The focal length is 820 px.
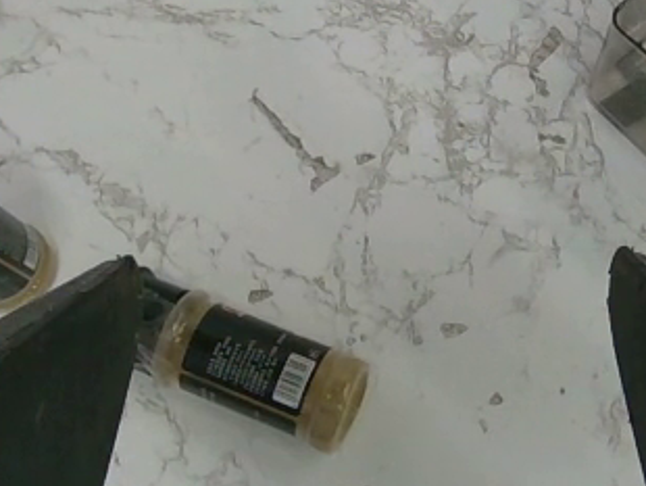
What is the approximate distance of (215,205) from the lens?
1.255 feet

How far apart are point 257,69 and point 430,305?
5.78 inches

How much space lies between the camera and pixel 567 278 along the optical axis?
13.77 inches

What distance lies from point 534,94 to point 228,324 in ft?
0.592

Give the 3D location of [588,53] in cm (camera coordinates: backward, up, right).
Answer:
(-38.6, 9.3, 13.0)

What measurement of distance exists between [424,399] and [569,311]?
72 millimetres

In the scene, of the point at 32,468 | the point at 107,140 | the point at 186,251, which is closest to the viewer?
the point at 32,468

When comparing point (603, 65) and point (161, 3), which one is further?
point (161, 3)

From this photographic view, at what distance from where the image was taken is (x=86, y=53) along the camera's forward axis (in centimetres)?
42.1

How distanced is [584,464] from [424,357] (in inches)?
2.99

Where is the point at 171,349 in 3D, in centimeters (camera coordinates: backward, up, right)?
(-32.4, -4.0, -5.8)

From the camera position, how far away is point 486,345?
13.58 inches

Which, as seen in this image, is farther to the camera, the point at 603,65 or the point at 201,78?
the point at 201,78

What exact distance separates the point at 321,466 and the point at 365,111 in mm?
162

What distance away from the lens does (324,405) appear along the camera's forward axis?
12.20 inches

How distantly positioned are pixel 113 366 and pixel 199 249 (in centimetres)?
23.8

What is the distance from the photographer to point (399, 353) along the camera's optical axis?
0.348m

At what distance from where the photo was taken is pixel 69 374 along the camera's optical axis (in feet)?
0.397

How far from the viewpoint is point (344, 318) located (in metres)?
0.357

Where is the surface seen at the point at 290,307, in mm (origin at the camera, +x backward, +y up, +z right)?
(-361, -27, -13)

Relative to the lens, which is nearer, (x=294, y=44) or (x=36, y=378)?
(x=36, y=378)

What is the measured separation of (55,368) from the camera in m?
0.116

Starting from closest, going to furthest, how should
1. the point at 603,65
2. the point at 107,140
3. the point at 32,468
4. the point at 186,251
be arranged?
the point at 32,468 → the point at 603,65 → the point at 186,251 → the point at 107,140
